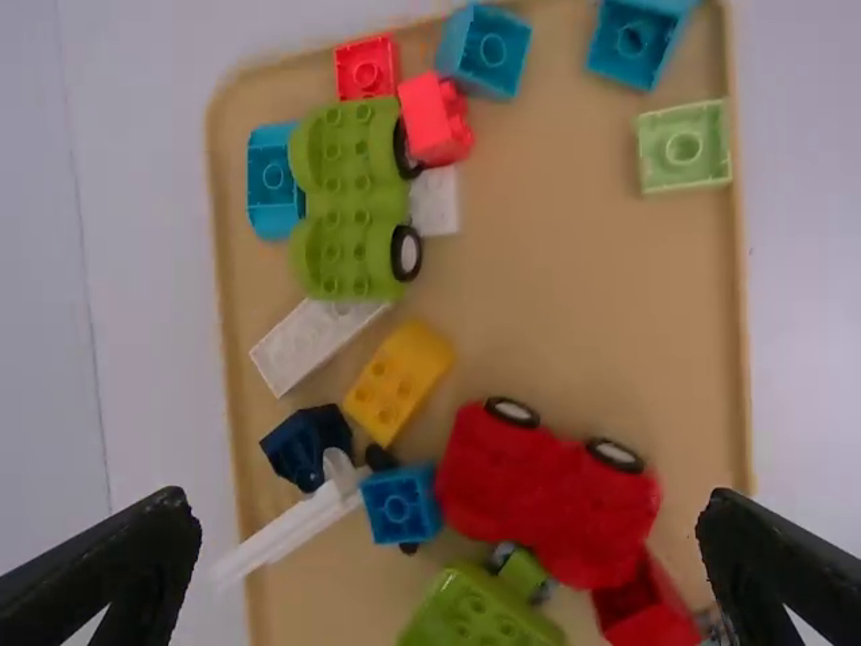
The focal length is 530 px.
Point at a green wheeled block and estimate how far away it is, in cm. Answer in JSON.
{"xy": [347, 202], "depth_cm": 25.2}
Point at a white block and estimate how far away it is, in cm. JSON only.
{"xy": [316, 343], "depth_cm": 27.8}
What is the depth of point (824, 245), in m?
0.210
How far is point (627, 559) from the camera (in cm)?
21.7
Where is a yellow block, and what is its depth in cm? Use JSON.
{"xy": [400, 381], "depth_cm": 25.4}
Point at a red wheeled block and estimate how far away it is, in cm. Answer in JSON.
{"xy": [545, 491], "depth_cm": 22.7}
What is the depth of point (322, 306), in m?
0.276
